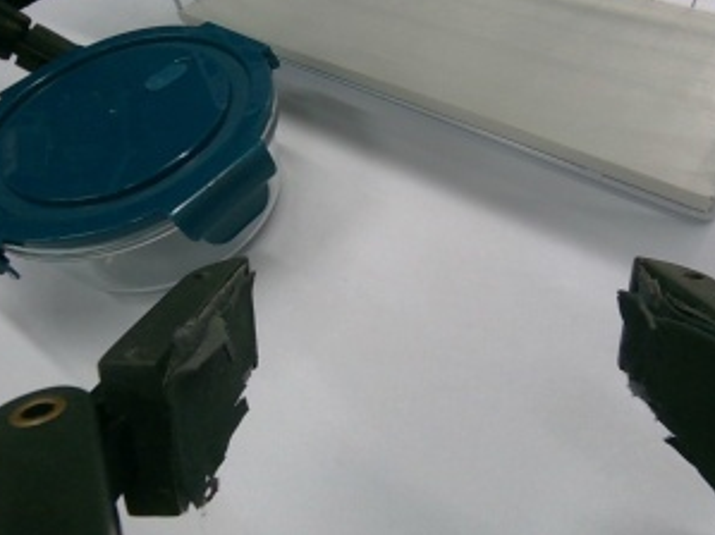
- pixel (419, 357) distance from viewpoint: 9 in.
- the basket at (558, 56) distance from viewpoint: 12 in.
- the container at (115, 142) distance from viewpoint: 9 in.
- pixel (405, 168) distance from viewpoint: 11 in.
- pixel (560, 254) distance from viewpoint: 9 in.
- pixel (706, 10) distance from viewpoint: 12 in.
